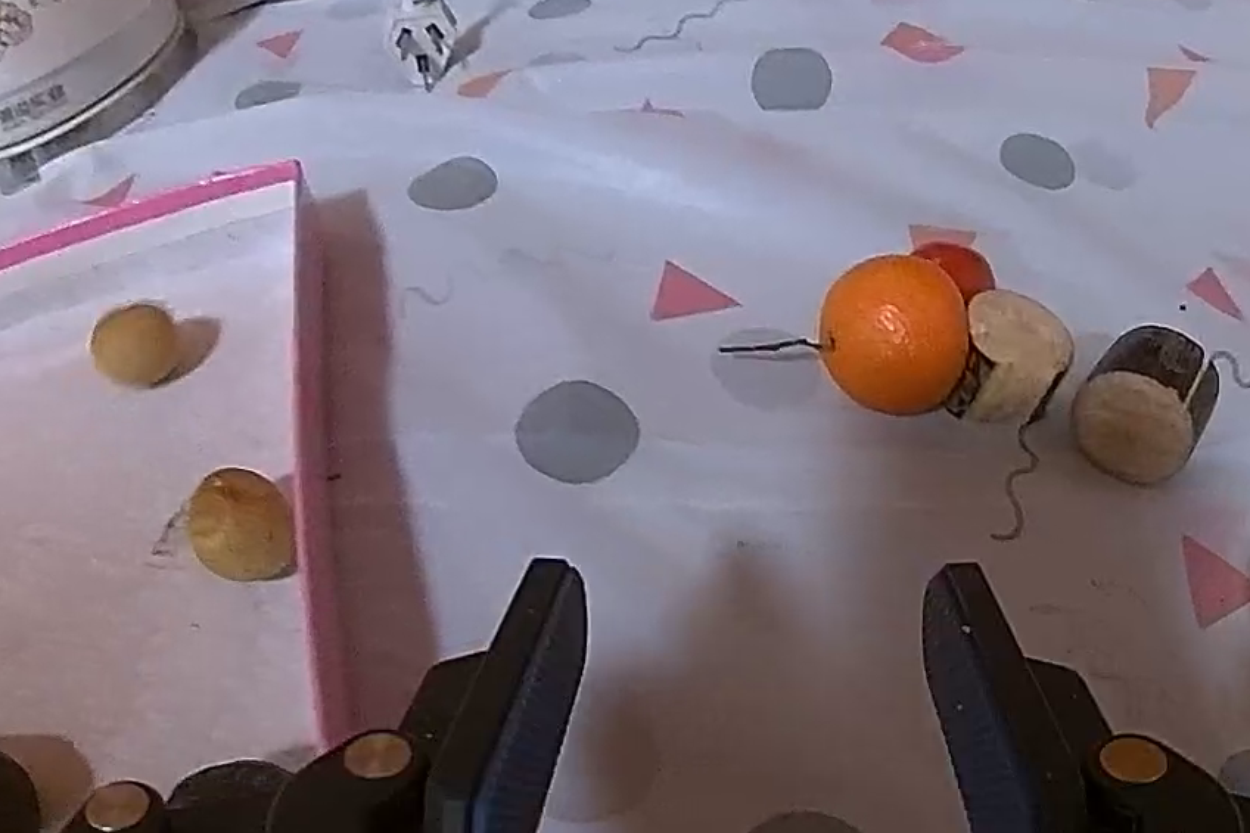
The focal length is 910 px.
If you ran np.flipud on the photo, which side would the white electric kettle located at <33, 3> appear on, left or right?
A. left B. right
A.

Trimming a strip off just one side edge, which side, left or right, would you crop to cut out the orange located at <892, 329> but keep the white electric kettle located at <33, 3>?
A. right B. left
A.

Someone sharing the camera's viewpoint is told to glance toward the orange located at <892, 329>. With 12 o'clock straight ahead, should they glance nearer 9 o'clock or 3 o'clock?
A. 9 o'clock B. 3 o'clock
B.

